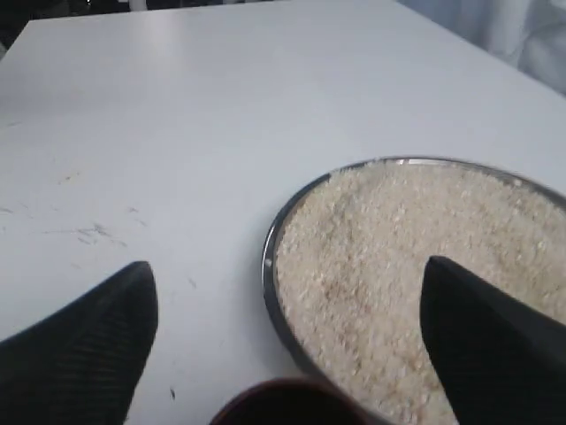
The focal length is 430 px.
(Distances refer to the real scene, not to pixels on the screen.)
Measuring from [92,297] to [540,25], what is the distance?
2.821 feet

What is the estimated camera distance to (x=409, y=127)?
47.6cm

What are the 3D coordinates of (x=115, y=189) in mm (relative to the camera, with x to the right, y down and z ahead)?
(-151, -5, 395)

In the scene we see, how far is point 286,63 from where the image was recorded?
630 mm

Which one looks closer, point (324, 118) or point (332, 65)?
point (324, 118)

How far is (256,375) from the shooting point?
0.826ft

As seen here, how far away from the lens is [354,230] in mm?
293

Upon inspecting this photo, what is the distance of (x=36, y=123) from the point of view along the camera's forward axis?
494mm

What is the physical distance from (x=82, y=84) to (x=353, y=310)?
492 millimetres

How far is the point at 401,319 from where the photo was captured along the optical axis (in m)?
0.243

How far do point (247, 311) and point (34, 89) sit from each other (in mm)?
457

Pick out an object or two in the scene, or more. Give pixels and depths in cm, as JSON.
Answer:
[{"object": "rice", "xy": [407, 249], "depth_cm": 27.9}, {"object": "plate", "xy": [270, 266], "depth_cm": 26.7}]

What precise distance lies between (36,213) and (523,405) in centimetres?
38.5

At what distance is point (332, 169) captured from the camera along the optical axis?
0.415 meters

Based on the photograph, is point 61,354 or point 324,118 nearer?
point 61,354

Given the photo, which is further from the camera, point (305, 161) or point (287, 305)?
point (305, 161)

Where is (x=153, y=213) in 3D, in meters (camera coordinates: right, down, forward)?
(-0.109, 0.016, 0.367)

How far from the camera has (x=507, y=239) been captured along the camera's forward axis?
29.1 centimetres
